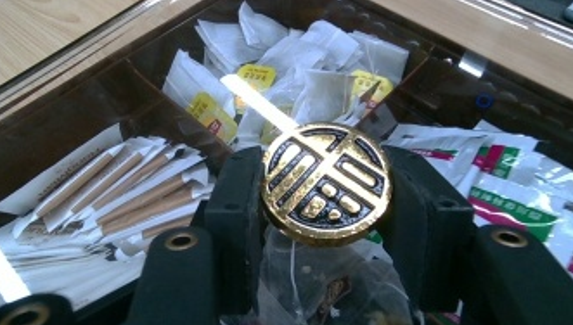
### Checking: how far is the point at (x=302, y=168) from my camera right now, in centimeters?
9.3 centimeters

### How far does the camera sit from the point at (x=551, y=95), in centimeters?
18.3 centimeters

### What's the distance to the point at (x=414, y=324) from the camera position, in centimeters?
13.6 centimeters

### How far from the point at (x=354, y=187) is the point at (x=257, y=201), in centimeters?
2.3 centimeters

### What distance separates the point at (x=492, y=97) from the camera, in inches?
8.0 inches

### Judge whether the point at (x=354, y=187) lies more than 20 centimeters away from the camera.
no

